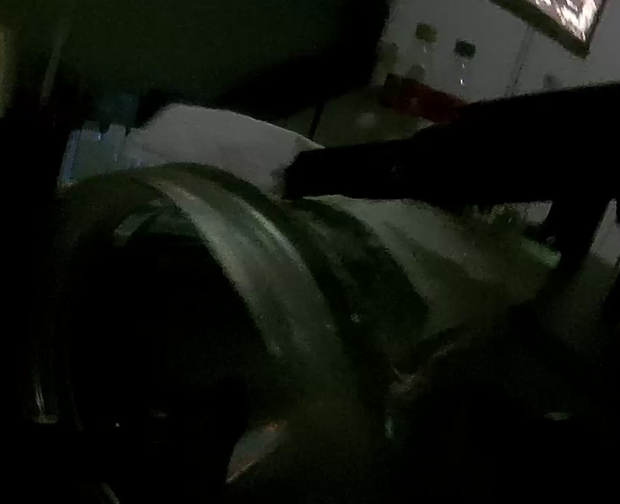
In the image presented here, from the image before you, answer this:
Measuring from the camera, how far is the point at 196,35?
0.498 m

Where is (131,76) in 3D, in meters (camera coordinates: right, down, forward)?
(-0.194, -0.186, 0.497)

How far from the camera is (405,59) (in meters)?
0.569

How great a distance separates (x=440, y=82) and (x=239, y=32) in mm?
252

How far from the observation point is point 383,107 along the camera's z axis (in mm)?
584

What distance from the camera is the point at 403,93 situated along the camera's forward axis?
58.4cm

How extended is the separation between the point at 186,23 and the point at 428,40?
0.286 meters

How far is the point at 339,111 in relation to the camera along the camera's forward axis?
0.571 m

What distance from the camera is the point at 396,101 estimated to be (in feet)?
1.919

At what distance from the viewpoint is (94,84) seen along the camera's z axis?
1.611 ft

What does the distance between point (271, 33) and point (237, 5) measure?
0.049 meters

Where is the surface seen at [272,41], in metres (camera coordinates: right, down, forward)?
(-0.044, -0.228, 0.520)

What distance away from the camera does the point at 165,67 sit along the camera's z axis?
1.651 feet

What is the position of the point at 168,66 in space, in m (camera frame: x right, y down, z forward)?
(-0.154, -0.197, 0.504)

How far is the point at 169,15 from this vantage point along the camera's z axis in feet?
1.581
